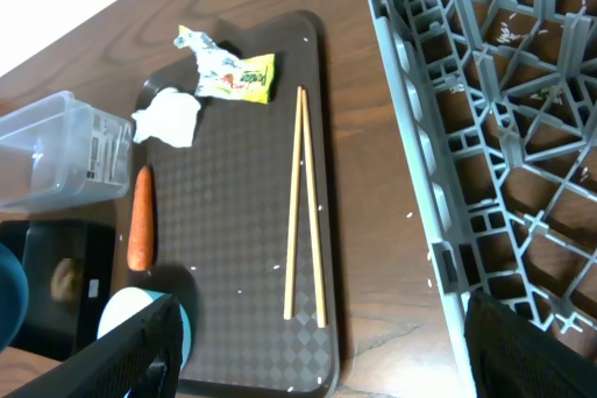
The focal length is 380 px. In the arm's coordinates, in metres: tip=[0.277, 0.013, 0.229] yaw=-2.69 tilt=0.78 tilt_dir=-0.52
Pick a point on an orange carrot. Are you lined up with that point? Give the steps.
Orange carrot: at (140, 256)
Where the gripper would land, going straight down: (445, 290)
Gap right in the picture ≈ -0.381 m
Gap up in the picture ≈ 0.018 m
Picture right, in the arm's axes = (cos(yaw), sin(yaw)) = (cos(-2.69), sin(-2.69)) = (-0.900, -0.436)
Picture up, in the arm's axes = (-sin(yaw), cos(yaw)) = (0.436, -0.900)
Move = gap right × picture right + gap up × picture up = -0.381 × (-0.900, -0.436) + 0.018 × (0.436, -0.900) = (0.351, 0.150) m
New position = tip + move = (0.277, 0.013) + (0.351, 0.150) = (0.628, 0.163) m
Distance to move = √(0.351² + 0.150²) = 0.382 m
Lined up (within 0.02 m)? 0.382 ≥ 0.02, so no
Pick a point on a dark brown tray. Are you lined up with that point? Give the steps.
Dark brown tray: at (264, 355)
Where the gripper would land, going straight down: (445, 290)
Gap right in the picture ≈ -0.203 m
Gap up in the picture ≈ -0.078 m
Picture right, in the arm's axes = (cos(yaw), sin(yaw)) = (cos(-2.69), sin(-2.69)) = (-0.900, -0.436)
Picture up, in the arm's axes = (-sin(yaw), cos(yaw)) = (0.436, -0.900)
Move = gap right × picture right + gap up × picture up = -0.203 × (-0.900, -0.436) + (-0.078) × (0.436, -0.900) = (0.149, 0.159) m
New position = tip + move = (0.277, 0.013) + (0.149, 0.159) = (0.426, 0.172) m
Distance to move = √(0.149² + 0.159²) = 0.218 m
Lined up (within 0.02 m)? 0.218 ≥ 0.02, so no
